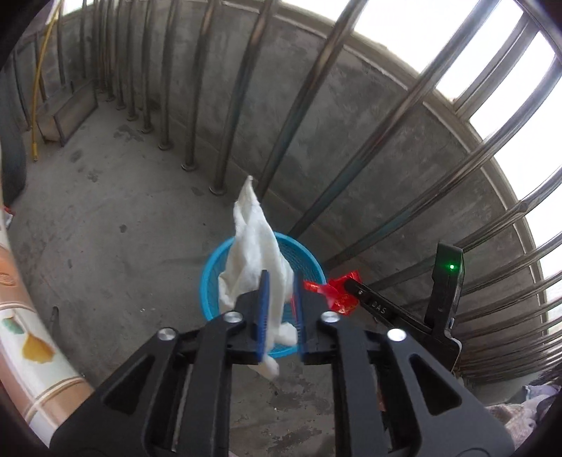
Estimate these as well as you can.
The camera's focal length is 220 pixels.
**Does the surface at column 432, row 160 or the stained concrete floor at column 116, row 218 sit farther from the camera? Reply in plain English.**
The stained concrete floor at column 116, row 218 is the farther one.

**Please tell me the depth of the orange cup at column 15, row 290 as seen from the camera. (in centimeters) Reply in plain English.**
This image doesn't seem to have an orange cup in it.

